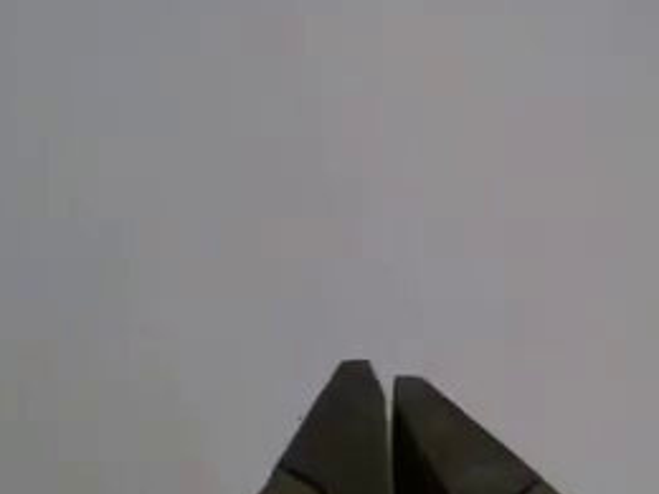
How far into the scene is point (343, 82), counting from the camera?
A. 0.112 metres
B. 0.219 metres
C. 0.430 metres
B. 0.219 metres

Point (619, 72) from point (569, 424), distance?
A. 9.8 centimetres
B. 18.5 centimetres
A. 9.8 centimetres

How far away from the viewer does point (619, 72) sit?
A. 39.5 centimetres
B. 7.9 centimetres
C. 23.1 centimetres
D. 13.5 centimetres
C. 23.1 centimetres

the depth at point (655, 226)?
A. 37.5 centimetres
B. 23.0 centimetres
B. 23.0 centimetres

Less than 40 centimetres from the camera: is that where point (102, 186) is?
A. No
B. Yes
B. Yes

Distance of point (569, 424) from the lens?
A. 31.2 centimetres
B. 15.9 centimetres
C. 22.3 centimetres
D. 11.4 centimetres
C. 22.3 centimetres

